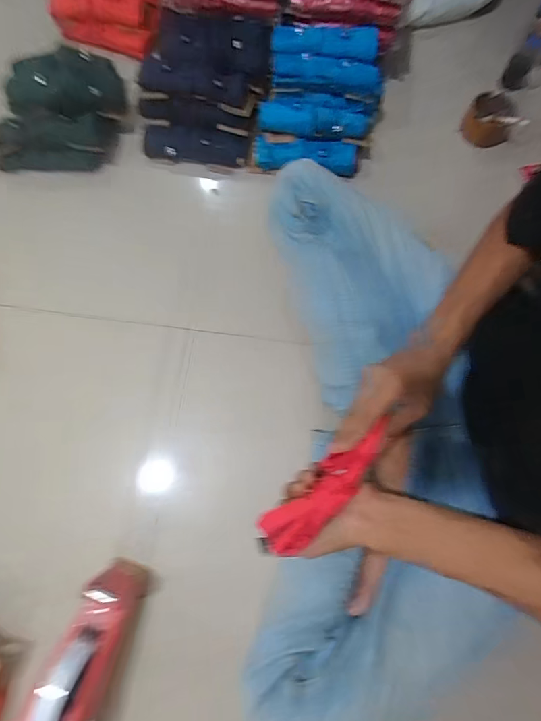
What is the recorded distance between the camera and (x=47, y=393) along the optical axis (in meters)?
0.632

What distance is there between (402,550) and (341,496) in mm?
73

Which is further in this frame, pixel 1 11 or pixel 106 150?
pixel 1 11

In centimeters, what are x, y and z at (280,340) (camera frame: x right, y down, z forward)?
(1.7, -3.3, 61.0)

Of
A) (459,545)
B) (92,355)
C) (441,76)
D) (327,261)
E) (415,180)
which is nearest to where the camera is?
(459,545)

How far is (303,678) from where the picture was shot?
0.400 m

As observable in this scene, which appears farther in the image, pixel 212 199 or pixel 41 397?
pixel 212 199

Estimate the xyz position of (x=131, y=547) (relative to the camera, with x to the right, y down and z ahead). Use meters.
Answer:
(-0.197, 0.266, 0.553)

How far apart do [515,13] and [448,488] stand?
1.116 m

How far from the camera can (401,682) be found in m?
0.404

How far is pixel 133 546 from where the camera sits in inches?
21.81

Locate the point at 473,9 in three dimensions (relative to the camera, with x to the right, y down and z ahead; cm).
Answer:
(46.5, -80.5, 85.1)

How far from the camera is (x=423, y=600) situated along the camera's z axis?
17.08 inches

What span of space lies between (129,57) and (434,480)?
97.1 cm

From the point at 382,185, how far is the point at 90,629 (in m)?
0.780

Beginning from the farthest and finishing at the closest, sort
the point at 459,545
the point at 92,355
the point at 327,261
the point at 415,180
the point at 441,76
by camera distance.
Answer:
the point at 441,76
the point at 415,180
the point at 92,355
the point at 327,261
the point at 459,545

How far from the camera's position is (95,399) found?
621 mm

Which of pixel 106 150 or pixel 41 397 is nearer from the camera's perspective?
pixel 41 397

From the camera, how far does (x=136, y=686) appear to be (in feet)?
1.616

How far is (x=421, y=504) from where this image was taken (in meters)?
0.372

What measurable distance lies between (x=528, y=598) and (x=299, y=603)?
230mm

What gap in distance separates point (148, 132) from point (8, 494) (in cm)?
64.8

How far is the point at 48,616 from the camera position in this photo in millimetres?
515
